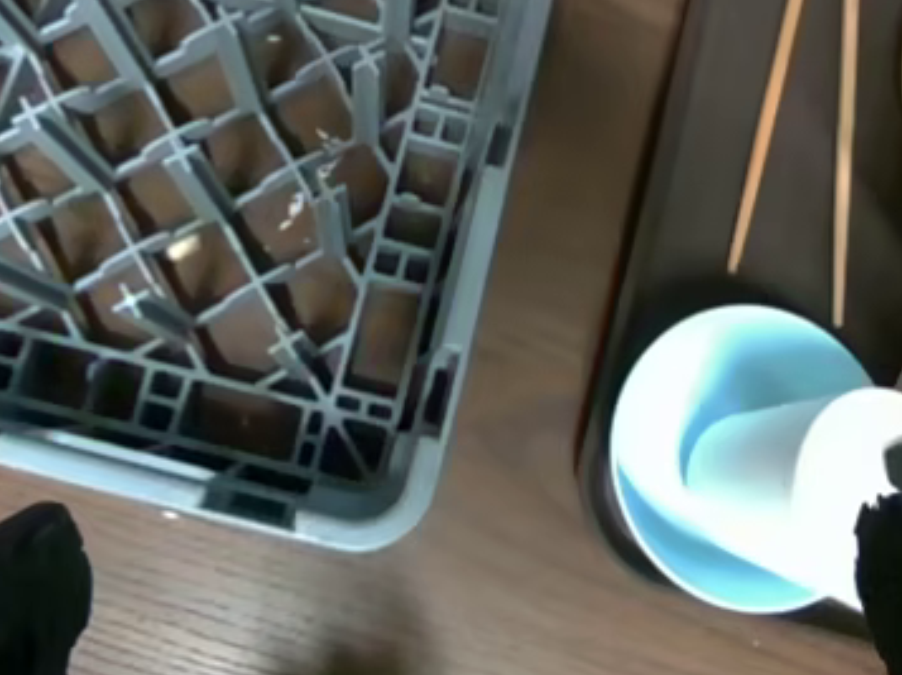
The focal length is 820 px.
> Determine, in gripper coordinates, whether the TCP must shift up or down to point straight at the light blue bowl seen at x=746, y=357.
down
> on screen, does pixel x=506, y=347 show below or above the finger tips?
above
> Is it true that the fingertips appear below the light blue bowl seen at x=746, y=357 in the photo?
yes
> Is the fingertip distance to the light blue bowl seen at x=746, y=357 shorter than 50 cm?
yes
